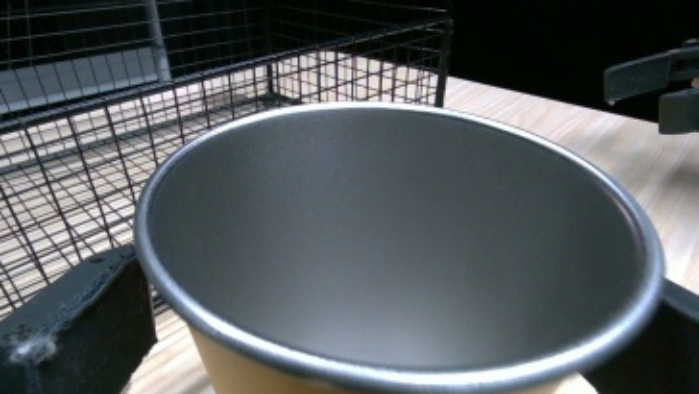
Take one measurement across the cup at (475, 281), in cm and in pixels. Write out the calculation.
Real span ≈ 6.6 cm
Edge pixels: (152, 281), (661, 281)
Apparent span = 661 - 152 = 509 px
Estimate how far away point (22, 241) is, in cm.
24.7
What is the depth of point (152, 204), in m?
0.071
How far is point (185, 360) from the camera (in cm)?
18.0
